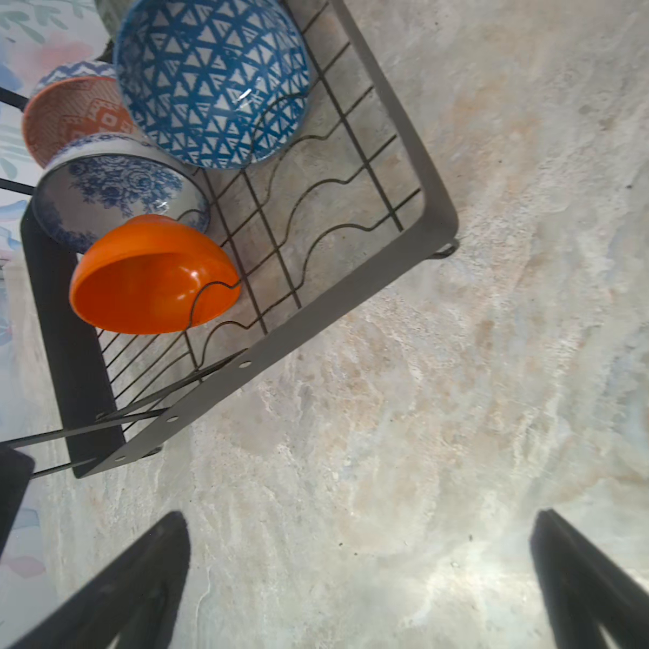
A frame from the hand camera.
How far is it, along the gripper's heading, from the fingertips to the plain orange bowl near (141,276) in mm? Roughly is fine. Approx. 213 mm.
Tell me which way, left or right, the TCP should go for the orange-and-white patterned bowl near (76,106). Left.
Which side of the fingers is the plain orange bowl near (141,276) on, and how far over in mm? Roughly is fine. Left by 169 mm.
